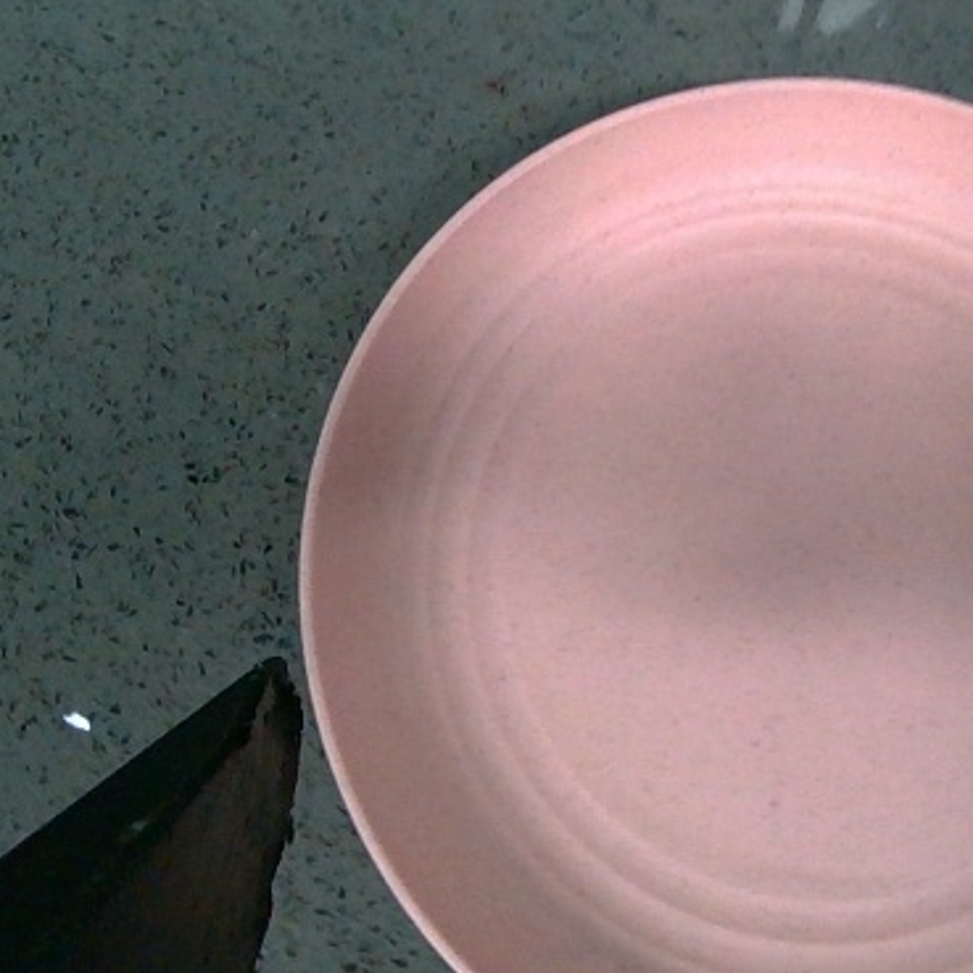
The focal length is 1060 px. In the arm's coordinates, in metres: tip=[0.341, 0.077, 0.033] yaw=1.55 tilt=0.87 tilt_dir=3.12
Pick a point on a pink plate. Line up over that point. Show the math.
Pink plate: pixel (808, 462)
Spot straight below the gripper: (669, 790)
Offset right in the picture ≈ 0.033 m
Offset up in the picture ≈ 0.075 m
Picture right, in the arm's axes = (cos(yaw), sin(yaw)) = (cos(1.55), sin(1.55)) = (0.021, 1.000)
Picture up, in the arm's axes = (-sin(yaw), cos(yaw)) = (-1.000, 0.021)
Move = offset right × picture right + offset up × picture up = 0.033 × (0.021, 1.000) + 0.075 × (-1.000, 0.021) = (-0.074, 0.035) m
Goal = tip + move = (0.341, 0.077) + (-0.074, 0.035) = (0.267, 0.112) m
Length of the move = √((-0.074)² + 0.035²) = 0.082 m
Lined up before the move (within 0.02 m)? 0.082 ≥ 0.02, so no
